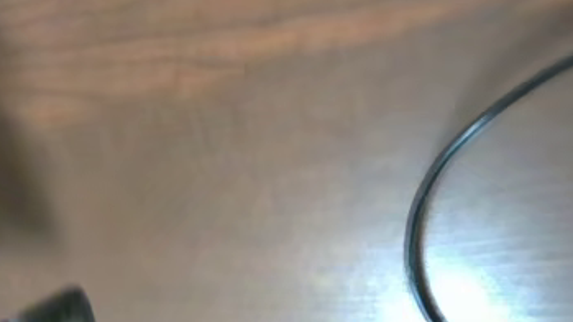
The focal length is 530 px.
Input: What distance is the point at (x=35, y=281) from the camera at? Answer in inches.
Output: 15.4 inches
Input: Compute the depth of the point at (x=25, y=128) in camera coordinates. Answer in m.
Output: 0.373 meters
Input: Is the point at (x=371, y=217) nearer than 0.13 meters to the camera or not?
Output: no
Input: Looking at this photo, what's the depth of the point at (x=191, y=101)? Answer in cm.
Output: 30.5 centimeters
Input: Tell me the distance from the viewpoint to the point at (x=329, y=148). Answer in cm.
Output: 26.9 centimeters
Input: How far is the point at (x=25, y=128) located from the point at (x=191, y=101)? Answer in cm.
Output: 13.8 centimeters
